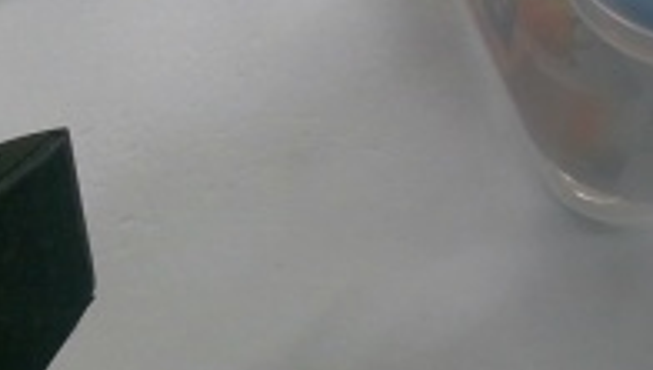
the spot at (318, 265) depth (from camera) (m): 0.145
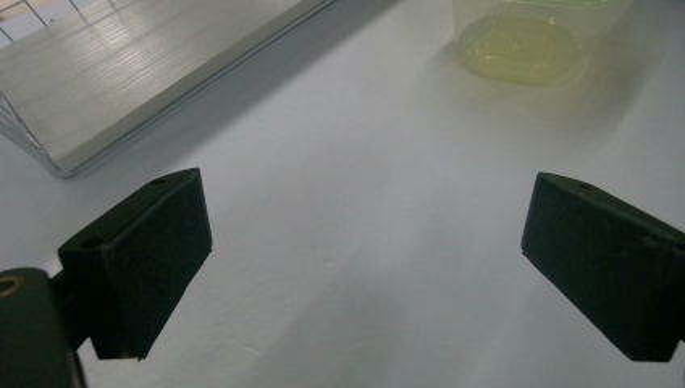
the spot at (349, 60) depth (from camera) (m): 0.229
